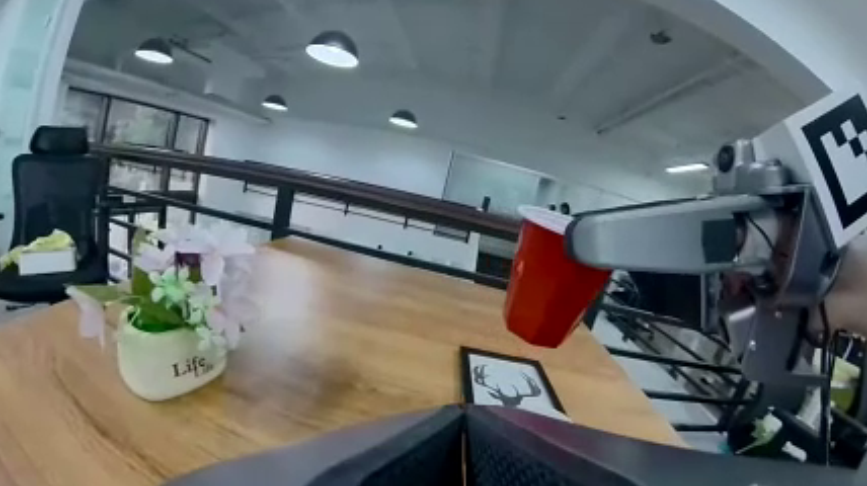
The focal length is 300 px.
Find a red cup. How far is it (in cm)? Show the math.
Pixel: (554, 282)
Edge pixels: (513, 272), (603, 286)
Size in the image = √((603 − 513)² + (286 − 272)²) = 91 px
Actual size ≈ 5.2 cm
Depth = focal length × actual size ÷ size in the image = 300 × 5.2 ÷ 91 = 17.1 cm
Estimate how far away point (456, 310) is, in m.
0.740
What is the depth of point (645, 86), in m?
3.739
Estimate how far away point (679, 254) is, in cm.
12.2
